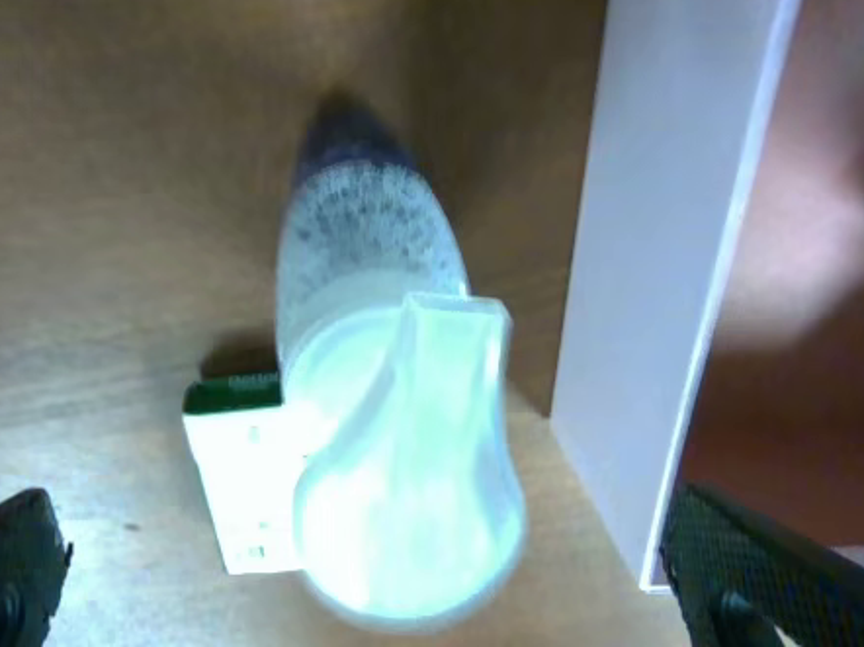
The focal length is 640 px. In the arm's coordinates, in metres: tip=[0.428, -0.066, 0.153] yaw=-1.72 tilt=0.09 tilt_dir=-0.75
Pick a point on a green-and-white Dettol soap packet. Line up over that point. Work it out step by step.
Green-and-white Dettol soap packet: pixel (237, 423)
Going straight down, the gripper lands at: (363, 463)
Offset right in the picture ~ -0.045 m
Offset up in the picture ~ -0.071 m, ignoring height (the point only appears above the landing spot because of the viewpoint)
Picture right, in the arm's axes = (cos(yaw), sin(yaw)) = (cos(-1.72), sin(-1.72)) = (-0.149, -0.989)
Picture up, in the arm's axes = (-sin(yaw), cos(yaw)) = (0.989, -0.149)
Move = offset right * picture right + offset up * picture up = -0.045 * (-0.149, -0.989) + (-0.071) * (0.989, -0.149) = (-0.064, 0.055) m
Goal = tip + move = (0.428, -0.066) + (-0.064, 0.055) = (0.364, -0.011) m
Length of the move = sqrt((-0.064)**2 + 0.055**2) = 0.084 m
Lined up already (within 0.02 m)? 0.084 >= 0.02, so no
